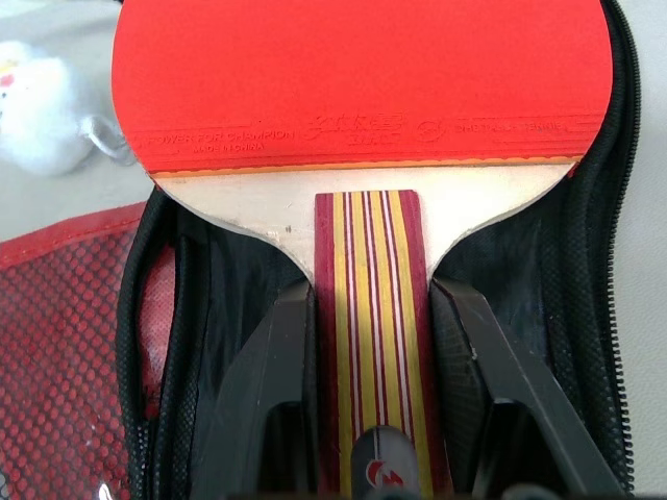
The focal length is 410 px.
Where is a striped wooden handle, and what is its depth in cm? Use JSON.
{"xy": [376, 374], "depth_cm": 7.9}
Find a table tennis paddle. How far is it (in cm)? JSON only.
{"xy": [436, 114], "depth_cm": 10.5}
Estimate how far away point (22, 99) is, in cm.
16.8
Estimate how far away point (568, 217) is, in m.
0.126
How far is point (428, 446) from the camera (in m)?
0.076
